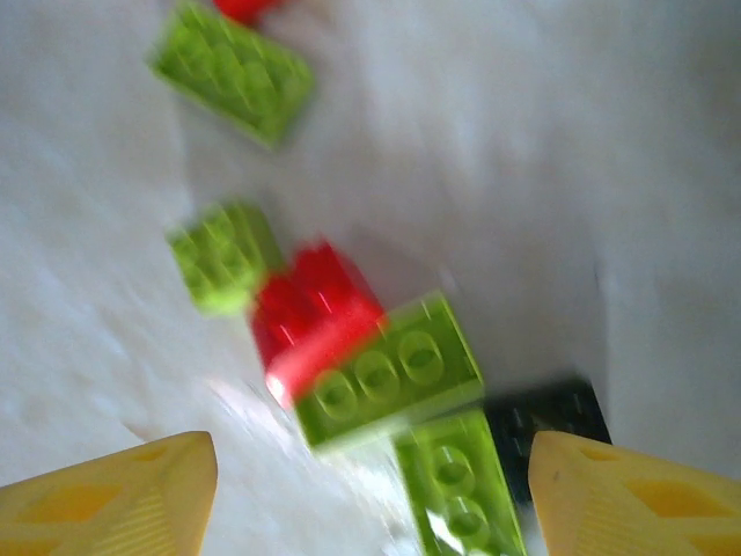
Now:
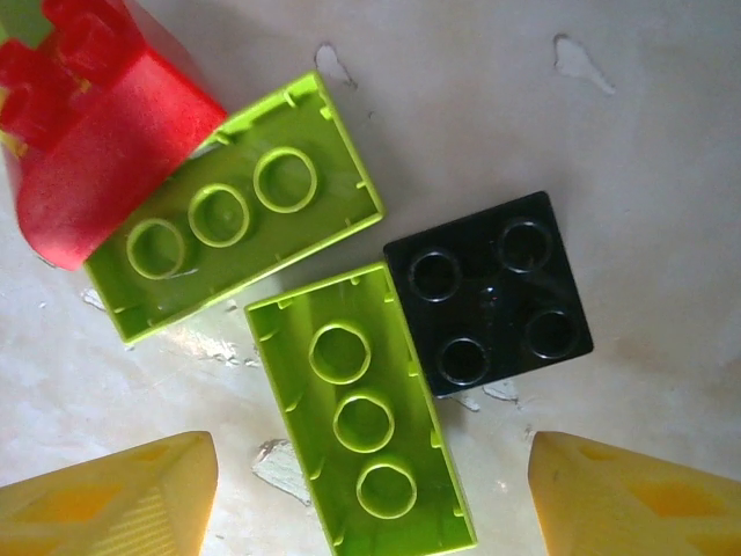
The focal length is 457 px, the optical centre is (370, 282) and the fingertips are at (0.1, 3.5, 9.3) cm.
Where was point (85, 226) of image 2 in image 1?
[300, 385]
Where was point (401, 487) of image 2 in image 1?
out of view
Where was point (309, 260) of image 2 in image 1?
[430, 403]
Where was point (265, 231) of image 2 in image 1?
[404, 385]
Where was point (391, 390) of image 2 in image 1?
[485, 501]
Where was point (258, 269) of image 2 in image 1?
[398, 408]
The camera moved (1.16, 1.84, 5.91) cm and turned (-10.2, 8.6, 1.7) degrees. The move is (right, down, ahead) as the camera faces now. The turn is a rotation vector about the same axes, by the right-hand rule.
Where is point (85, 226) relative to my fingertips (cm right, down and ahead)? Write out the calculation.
In image 1: (300, 385)
Lens distortion: small
Corrected for the turn = (300, 385) rotated by (10.2, -8.6, -1.7) degrees = (232, 307)
Shift in x = 232 − 85 = 147 px
Pixels from centre = 232 − 370 = -138 px
Depth = (focal length × move right − pixels from centre × move ahead) ÷ shift = (457 × 1.16 − (-138) × 5.91) ÷ 147 = (530.12 − (-815.58)) ÷ 147 = 1345.7 ÷ 147 = 9.2 cm
Right of the camera = (x − centre x) × depth ÷ focal length = (85 − 370) × 9.2 ÷ 457 = -5.7 cm
Down from the camera = (y − centre y) × depth ÷ focal length = (226 − 282) × 9.2 ÷ 457 = -1.1 cm
Offset = (right, down, depth) − fingertips = (-5.7, -1.1, 9.2) − (0.1, 3.5, 9.3) = (-5.8, -4.6, -0.1) cm
Is that point where the fingertips would close? no
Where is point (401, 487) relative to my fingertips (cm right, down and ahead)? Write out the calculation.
In image 1: out of view, so can't triangulate
Depth by eye ≈ 10.2 cm
Right of the camera = (x − centre x) × depth ÷ focal length = (401 − 370) × 10.2 ÷ 457 = 0.7 cm
Down from the camera = (y − centre y) × depth ÷ focal length = (487 − 282) × 10.2 ÷ 457 = 4.6 cm
Offset = (right, down, depth) − fingertips = (0.7, 4.6, 10.2) − (0.1, 3.5, 9.3) = (0.6, 1.1, 0.9) cm
Is that point where the fingertips would close? maybe
